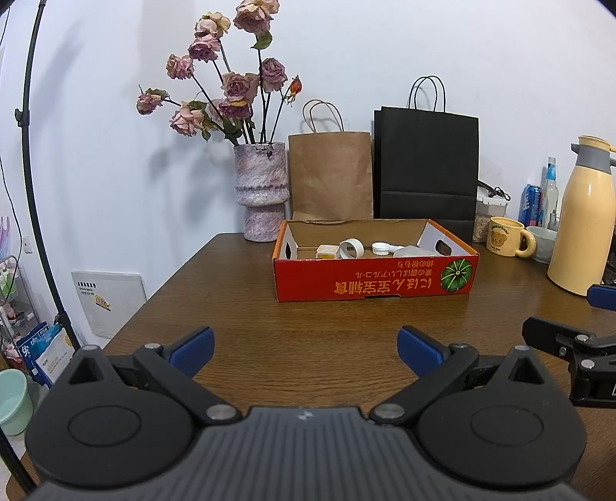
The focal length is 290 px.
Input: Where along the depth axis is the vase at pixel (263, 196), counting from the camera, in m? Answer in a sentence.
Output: The range from the camera to the vase at pixel (263, 196) is 0.669 m.
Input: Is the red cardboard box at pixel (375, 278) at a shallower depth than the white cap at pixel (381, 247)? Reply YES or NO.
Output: YES
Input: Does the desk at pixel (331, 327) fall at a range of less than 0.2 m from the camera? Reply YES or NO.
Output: NO
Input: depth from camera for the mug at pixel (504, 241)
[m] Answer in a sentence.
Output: The estimated depth of the mug at pixel (504, 241) from the camera is 0.586 m.
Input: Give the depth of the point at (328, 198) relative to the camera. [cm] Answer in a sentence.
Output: The distance from the camera to the point at (328, 198) is 71.9 cm.
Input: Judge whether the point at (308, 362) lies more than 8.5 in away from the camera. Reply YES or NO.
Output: YES
